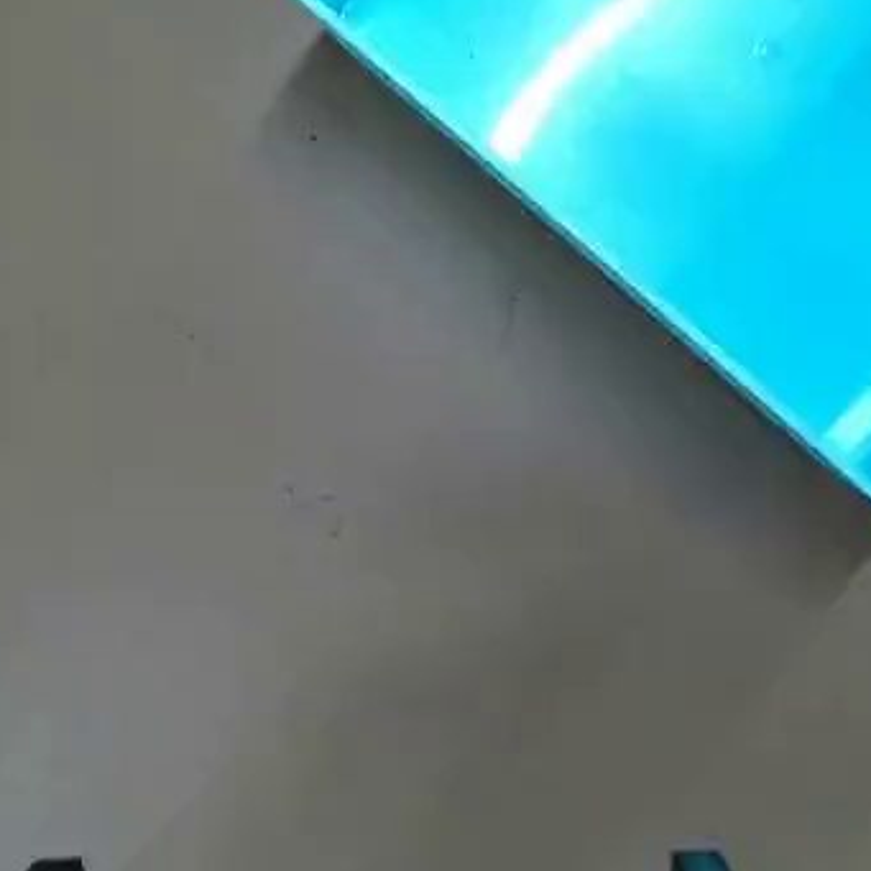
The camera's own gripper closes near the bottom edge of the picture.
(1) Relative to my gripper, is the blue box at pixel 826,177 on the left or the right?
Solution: right
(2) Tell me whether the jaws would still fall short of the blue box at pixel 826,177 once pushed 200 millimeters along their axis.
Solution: yes
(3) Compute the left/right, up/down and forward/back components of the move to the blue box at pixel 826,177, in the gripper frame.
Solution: right: 172 millimeters; up: 166 millimeters; forward: 288 millimeters
